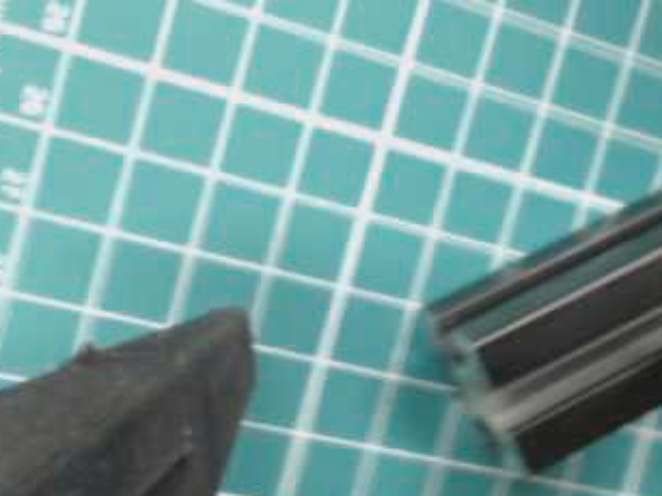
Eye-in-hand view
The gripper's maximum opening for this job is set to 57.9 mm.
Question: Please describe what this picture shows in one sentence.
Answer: A close-up view of a surface marked with a grid of white lines, with a dark, tapered gripper finger at the lower left and a dark, ridged piece with metallic-looking strips at the right.

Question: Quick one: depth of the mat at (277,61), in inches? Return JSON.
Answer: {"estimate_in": 6.8}

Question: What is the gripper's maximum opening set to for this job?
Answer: The gripper's maximum opening is set to 57.9 mm.

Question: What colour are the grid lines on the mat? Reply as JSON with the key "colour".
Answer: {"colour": "white"}

